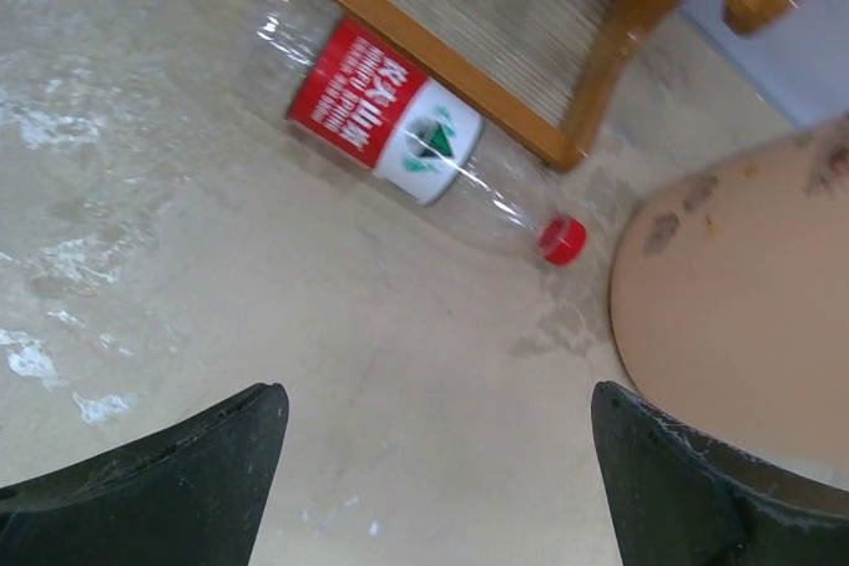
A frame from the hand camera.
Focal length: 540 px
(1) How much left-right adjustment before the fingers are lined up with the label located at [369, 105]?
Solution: 1.6in left
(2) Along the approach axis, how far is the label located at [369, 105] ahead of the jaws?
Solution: 6.7in
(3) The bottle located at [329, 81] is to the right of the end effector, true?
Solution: no
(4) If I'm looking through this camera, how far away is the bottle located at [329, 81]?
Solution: 10.2in
